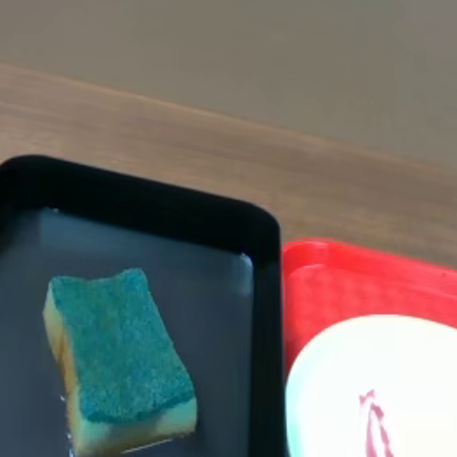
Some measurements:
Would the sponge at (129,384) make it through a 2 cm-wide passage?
no
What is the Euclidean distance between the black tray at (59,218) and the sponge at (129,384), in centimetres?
16.8 cm
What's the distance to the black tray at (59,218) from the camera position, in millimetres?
386 mm
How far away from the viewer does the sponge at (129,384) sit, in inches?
9.9 in
